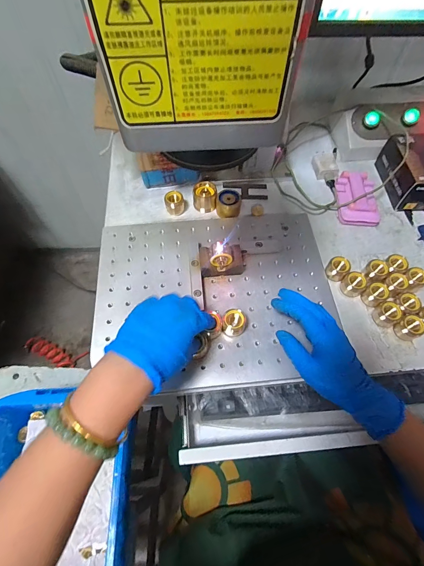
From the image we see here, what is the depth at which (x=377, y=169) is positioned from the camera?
56.0cm

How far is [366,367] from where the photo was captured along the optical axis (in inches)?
15.69

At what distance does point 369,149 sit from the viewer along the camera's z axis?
0.551 metres

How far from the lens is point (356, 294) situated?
0.438 m

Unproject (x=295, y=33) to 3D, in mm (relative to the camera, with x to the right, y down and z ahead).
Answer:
(37, -111, 134)

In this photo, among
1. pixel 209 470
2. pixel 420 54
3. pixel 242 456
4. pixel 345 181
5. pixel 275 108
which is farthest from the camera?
pixel 420 54

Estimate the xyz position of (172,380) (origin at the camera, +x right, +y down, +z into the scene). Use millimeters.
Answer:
(-49, 123, 374)

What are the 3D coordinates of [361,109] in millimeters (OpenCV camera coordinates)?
(274, -317, 544)

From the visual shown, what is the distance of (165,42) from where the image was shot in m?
0.134

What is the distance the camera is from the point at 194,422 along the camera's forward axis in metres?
0.427

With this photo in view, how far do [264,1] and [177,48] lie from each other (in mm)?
40

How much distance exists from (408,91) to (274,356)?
23.41 inches

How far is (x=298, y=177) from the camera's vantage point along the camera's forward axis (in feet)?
1.818

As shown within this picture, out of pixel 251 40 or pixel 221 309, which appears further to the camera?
pixel 221 309

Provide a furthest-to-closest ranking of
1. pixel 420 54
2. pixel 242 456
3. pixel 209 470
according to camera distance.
pixel 420 54, pixel 209 470, pixel 242 456

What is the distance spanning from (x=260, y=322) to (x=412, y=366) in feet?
0.687

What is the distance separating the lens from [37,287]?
109.3 cm

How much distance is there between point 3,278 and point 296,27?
1162mm

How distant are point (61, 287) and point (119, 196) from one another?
0.749 metres

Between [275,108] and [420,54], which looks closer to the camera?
[275,108]

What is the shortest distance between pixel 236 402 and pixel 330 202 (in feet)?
1.211

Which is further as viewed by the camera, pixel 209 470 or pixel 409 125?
pixel 409 125

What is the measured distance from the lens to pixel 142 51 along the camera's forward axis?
0.449 ft
